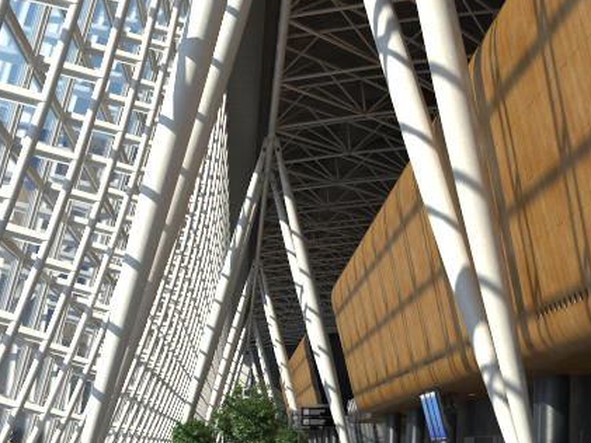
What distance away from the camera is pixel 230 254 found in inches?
2062

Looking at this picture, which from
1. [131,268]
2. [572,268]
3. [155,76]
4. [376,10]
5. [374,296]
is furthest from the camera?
[374,296]

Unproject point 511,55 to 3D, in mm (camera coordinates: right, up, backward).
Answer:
(3004, 2283, -18526)

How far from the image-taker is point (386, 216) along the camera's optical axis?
3229cm

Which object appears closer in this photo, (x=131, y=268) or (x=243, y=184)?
(x=131, y=268)

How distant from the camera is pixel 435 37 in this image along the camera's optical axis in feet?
66.2

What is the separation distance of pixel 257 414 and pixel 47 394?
93.8 ft

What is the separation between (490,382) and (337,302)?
25923 millimetres

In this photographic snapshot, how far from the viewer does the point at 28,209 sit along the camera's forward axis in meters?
18.5

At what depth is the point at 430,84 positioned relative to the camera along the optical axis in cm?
5314

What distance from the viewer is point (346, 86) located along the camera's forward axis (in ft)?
182

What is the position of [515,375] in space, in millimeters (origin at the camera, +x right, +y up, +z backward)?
(3560, -2507, -20464)

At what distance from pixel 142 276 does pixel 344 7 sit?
21205 millimetres

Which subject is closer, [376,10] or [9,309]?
[9,309]

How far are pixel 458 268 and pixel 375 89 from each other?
34.3 meters

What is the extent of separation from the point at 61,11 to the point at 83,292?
556 cm

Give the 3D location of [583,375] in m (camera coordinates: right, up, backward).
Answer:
(5.42, -2.94, -24.03)

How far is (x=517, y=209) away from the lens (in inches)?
780

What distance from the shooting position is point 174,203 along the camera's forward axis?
22.8 m

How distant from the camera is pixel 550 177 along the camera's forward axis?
58.4 feet

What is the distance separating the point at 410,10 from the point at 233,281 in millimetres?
15531

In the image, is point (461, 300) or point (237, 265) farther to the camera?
point (237, 265)

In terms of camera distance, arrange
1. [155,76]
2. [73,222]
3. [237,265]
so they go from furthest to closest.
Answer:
[237,265] → [155,76] → [73,222]
